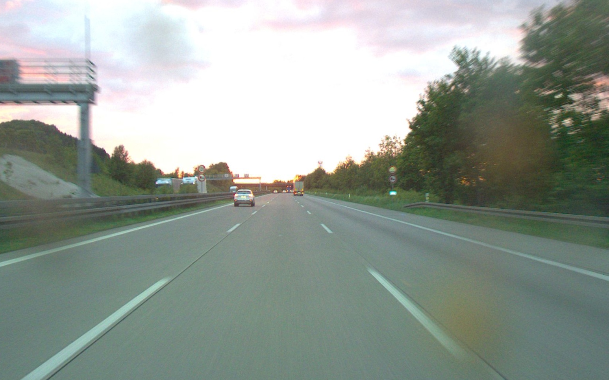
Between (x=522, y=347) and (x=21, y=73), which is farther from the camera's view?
(x=21, y=73)

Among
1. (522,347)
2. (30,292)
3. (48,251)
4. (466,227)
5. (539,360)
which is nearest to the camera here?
(539,360)

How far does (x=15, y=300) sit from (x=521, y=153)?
31398mm

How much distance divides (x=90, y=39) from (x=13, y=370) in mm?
24300

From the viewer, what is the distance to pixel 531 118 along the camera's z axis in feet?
114

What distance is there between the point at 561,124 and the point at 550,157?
5.58 feet

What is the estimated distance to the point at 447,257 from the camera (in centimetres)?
1492

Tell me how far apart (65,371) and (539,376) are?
3.98m

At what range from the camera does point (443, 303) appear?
8.77 meters

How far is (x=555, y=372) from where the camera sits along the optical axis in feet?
18.0

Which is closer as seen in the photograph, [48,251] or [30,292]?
[30,292]

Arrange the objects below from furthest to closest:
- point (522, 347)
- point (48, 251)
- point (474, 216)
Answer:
1. point (474, 216)
2. point (48, 251)
3. point (522, 347)

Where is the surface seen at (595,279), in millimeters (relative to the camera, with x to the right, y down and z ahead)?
(5095, 1497, 11186)

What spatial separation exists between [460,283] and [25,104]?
23.6 meters

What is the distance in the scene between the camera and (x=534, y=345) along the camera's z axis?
6.37 m

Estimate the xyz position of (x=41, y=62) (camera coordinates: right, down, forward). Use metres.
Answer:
(-11.41, -5.29, 27.45)

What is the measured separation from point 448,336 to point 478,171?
42.8m

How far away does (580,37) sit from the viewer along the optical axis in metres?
25.3

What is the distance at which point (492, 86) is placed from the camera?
1540 inches

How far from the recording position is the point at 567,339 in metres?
6.68

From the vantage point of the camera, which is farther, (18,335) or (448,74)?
(448,74)

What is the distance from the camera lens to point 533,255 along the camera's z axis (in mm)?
15404

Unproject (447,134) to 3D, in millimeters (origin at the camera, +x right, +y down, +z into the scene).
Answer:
(11725, -4367, 52123)
